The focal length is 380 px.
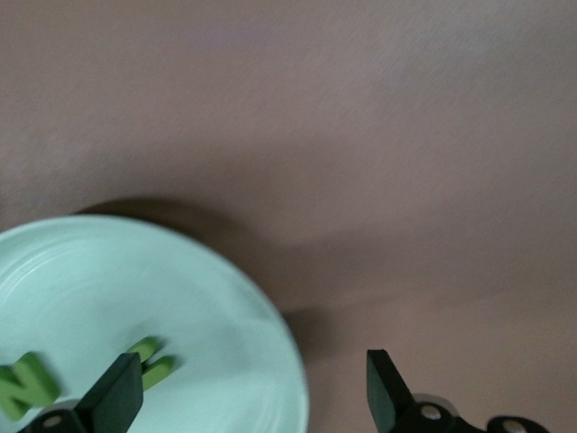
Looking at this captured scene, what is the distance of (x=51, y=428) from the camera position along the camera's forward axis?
0.10 m

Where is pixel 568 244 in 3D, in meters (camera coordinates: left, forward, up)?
(-0.144, 0.198, -0.014)

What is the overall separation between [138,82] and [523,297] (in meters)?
0.22

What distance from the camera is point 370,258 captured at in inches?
7.85

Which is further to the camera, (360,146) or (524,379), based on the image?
(524,379)

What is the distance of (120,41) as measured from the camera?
0.17 meters

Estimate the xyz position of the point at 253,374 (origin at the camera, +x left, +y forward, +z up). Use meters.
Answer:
(0.019, 0.205, -0.085)

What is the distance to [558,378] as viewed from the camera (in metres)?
0.22

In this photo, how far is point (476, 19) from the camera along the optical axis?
0.564ft

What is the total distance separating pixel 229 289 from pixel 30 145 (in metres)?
0.12

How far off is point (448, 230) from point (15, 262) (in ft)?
0.71

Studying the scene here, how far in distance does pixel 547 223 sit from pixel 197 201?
17.8 centimetres

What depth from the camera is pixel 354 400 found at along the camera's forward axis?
0.22m

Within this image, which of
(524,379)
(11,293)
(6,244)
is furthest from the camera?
(524,379)

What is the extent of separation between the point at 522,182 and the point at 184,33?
0.581 feet

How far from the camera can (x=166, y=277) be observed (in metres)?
0.19

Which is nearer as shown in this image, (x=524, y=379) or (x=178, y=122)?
(x=178, y=122)

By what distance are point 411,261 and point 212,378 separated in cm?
12.4

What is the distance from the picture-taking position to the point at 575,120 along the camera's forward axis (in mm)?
182

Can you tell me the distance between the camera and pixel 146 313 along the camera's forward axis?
20.0cm

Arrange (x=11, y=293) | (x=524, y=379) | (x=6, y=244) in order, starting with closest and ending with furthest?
(x=6, y=244) → (x=11, y=293) → (x=524, y=379)

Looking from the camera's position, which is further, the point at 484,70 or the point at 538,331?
the point at 538,331

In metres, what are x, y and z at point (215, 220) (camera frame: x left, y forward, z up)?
(0.037, 0.195, -0.002)
